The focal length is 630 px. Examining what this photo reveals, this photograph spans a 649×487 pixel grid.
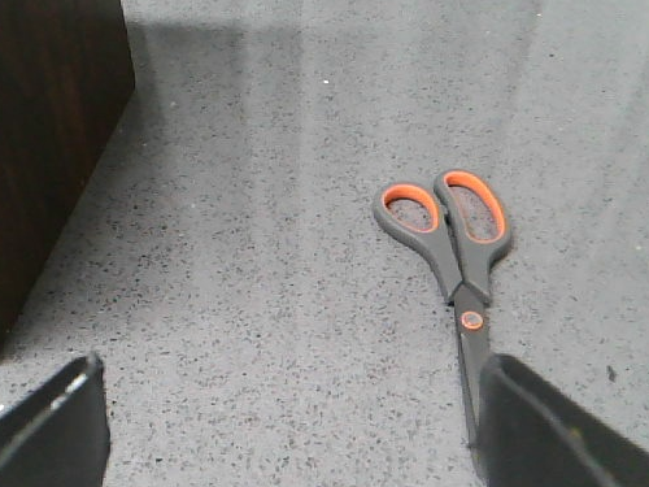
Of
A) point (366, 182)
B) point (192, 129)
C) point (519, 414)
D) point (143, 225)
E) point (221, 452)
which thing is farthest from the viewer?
point (192, 129)

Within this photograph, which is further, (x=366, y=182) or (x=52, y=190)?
(x=366, y=182)

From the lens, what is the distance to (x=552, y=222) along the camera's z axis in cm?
39.2

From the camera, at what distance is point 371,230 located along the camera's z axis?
0.381 m

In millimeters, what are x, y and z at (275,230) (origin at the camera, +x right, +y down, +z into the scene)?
(-29, -8, 378)

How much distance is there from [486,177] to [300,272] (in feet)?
0.486

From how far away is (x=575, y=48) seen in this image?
1.774 feet

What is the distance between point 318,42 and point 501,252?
26.5cm

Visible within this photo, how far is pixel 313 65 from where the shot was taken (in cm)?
51.0

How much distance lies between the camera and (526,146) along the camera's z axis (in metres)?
0.445

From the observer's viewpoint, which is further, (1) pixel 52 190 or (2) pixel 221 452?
(1) pixel 52 190

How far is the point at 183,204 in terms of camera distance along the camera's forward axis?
1.275 feet

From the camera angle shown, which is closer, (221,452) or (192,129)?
(221,452)

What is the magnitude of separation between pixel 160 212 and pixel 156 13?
10.32 inches

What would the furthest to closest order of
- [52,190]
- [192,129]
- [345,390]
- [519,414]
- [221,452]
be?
[192,129] > [52,190] > [345,390] > [221,452] > [519,414]

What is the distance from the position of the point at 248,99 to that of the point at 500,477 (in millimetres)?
403

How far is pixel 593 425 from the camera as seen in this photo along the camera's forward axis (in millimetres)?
91

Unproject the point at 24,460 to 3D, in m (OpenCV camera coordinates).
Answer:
(-0.039, 0.028, 0.081)

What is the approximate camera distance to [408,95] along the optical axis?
1.591ft

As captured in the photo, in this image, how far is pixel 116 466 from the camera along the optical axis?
27.4 cm

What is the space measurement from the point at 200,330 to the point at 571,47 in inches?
15.96

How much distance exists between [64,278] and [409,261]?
0.629 feet

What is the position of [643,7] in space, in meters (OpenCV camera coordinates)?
(0.294, -0.218, 0.599)
